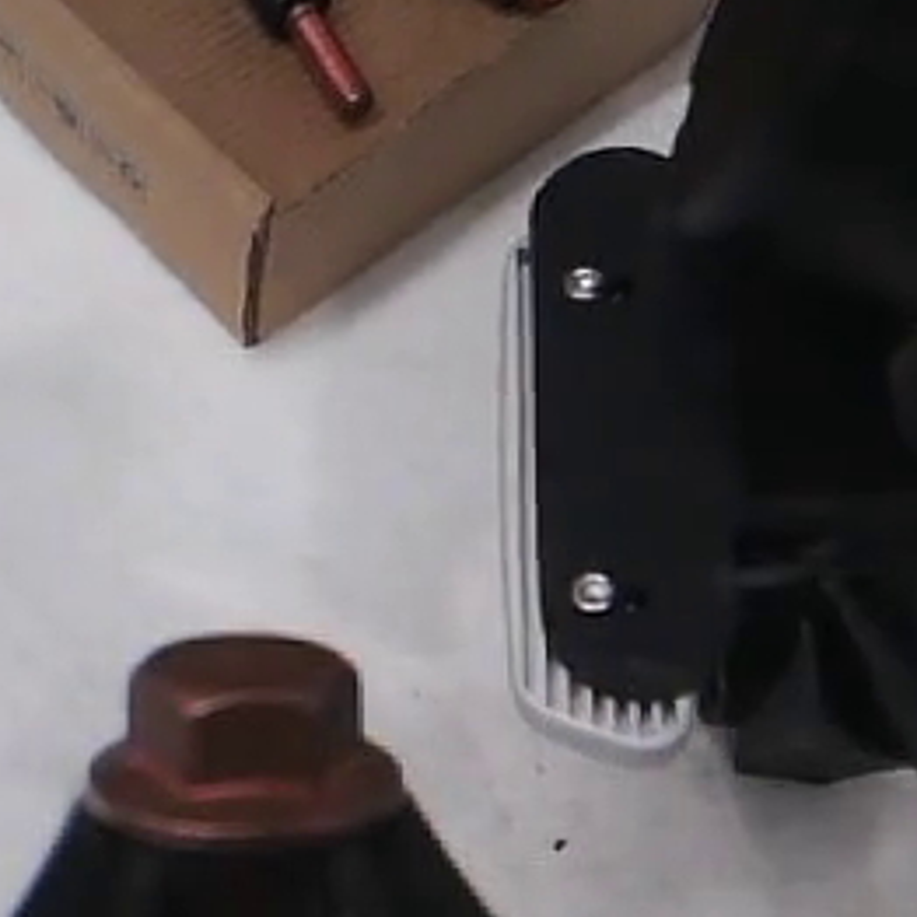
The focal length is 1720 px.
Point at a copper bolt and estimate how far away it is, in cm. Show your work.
Location: (243, 750)
Edge pixels: (117, 742), (369, 742)
Apparent size = 369 - 117 = 252 px
Real size ≈ 1.6 cm
Distance from the camera = focal length * real size / apparent size = 1720 * 1.6 / 252 = 10.9 cm
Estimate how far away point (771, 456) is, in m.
0.222
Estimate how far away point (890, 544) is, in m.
0.222
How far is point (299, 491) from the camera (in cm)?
36.6
